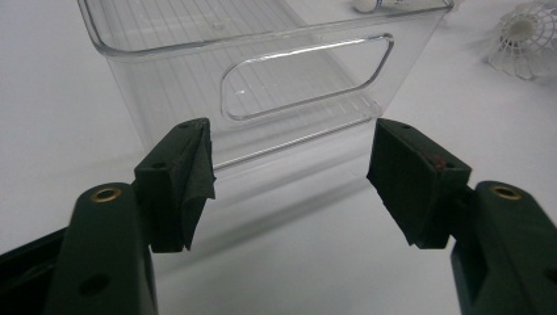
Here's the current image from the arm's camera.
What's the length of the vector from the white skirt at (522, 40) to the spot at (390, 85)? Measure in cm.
21.1

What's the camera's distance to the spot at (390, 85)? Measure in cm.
17.0

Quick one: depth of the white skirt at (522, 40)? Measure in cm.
27.4

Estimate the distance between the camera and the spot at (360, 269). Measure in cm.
13.4

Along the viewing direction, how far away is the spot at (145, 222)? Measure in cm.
7.4

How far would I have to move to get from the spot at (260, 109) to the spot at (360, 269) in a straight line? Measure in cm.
11.0

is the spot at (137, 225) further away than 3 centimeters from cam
yes

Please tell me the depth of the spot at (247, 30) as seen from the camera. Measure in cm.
23.7

